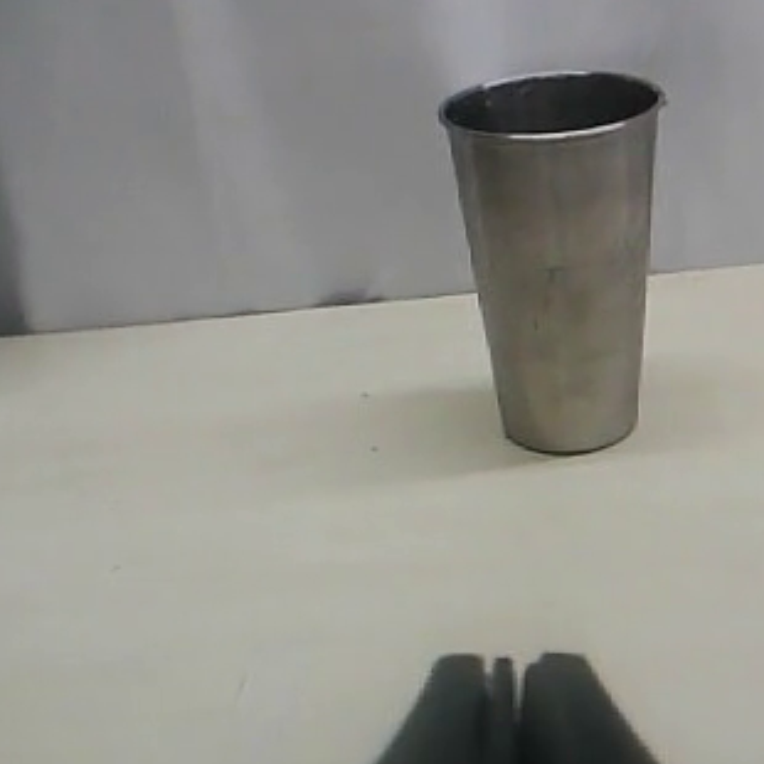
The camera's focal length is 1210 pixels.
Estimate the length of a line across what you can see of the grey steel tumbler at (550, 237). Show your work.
True size ≈ 15.8 cm
Edge pixels: (550, 75), (550, 452)
Size in pixels = 452 - 75 = 377 px
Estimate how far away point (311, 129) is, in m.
0.626
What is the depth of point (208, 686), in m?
0.408
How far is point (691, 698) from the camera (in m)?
0.383
